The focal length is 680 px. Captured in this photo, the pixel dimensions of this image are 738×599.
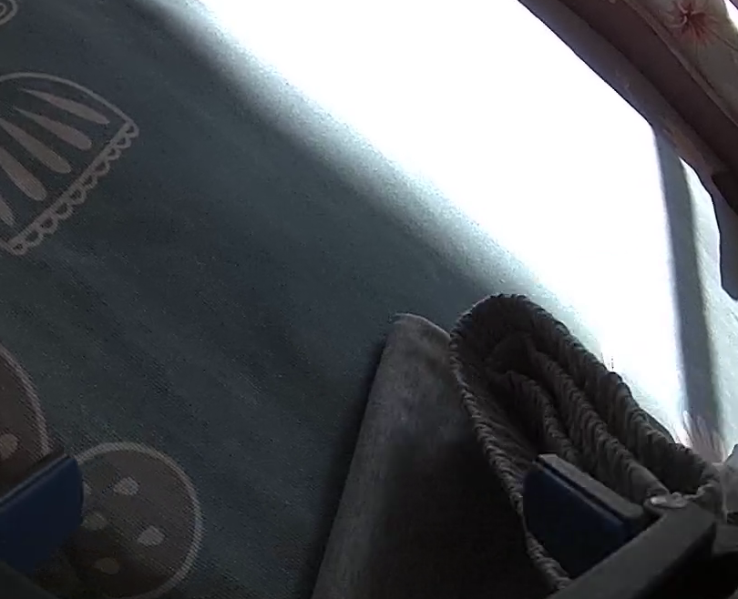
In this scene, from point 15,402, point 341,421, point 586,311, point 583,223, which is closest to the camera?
point 15,402

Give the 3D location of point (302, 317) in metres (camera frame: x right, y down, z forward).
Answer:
(-0.029, 0.008, 0.292)

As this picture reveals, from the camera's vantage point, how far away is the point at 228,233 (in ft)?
0.955

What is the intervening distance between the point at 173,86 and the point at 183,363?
155 mm

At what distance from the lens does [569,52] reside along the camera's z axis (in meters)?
0.774

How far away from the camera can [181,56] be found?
0.339 metres

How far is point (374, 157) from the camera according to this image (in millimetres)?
388

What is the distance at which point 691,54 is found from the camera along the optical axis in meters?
0.928

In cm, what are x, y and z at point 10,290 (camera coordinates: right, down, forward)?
(-12.6, -0.3, 21.7)

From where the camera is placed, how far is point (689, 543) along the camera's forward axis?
80 millimetres

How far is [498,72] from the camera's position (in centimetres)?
58.3

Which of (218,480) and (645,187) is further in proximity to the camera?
(645,187)

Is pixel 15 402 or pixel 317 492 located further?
pixel 317 492

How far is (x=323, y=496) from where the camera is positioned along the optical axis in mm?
251

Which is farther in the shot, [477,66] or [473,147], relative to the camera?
[477,66]

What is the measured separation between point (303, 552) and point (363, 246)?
0.160 metres

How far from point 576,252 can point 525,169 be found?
0.075 meters

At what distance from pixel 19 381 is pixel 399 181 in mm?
247

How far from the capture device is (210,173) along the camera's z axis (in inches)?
11.97

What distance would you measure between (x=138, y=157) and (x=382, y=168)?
5.91 inches

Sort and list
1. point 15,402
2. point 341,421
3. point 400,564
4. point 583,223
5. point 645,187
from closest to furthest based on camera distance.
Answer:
point 15,402 → point 400,564 → point 341,421 → point 583,223 → point 645,187

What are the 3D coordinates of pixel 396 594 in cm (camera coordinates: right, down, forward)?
(1.2, 10.7, 23.0)

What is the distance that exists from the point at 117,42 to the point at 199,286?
14.9 cm
